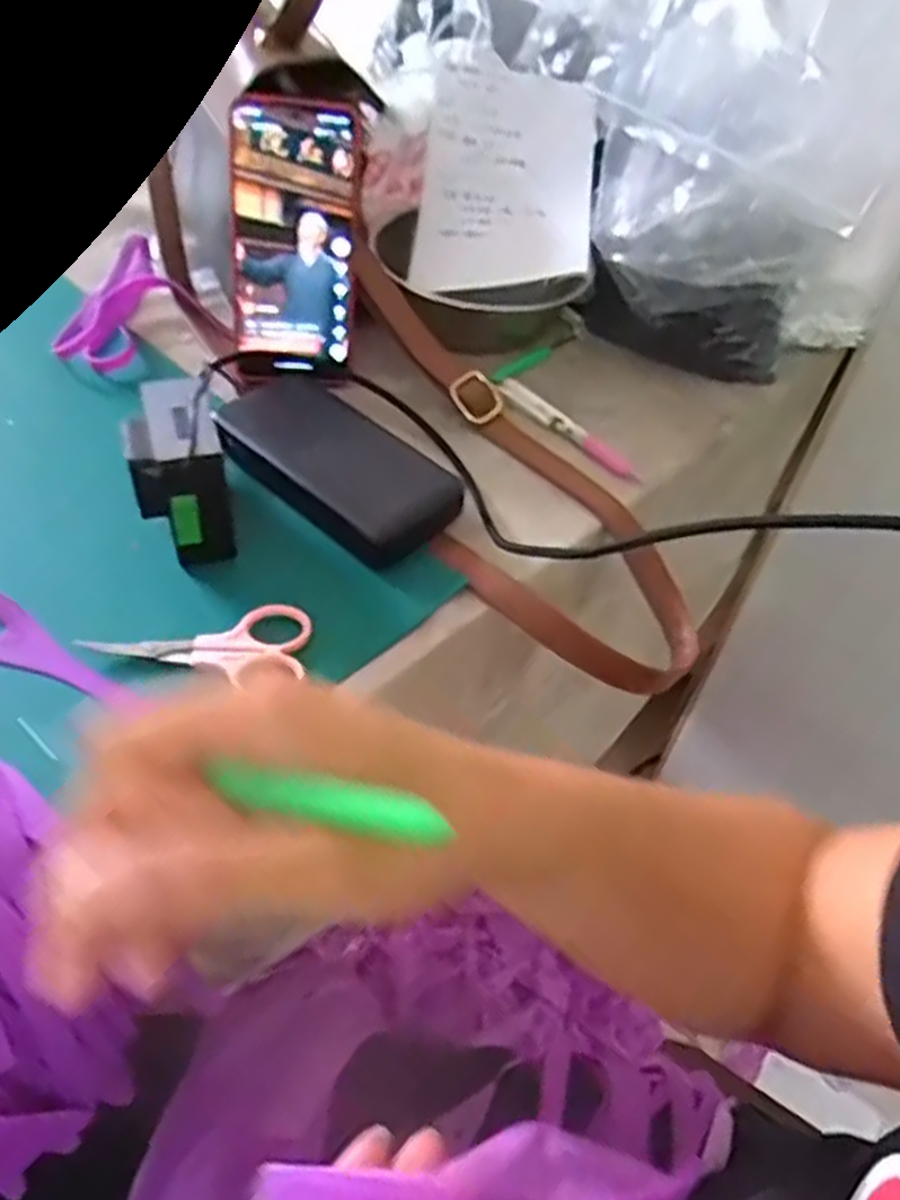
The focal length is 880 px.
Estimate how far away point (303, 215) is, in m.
0.548
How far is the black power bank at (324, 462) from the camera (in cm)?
51.8
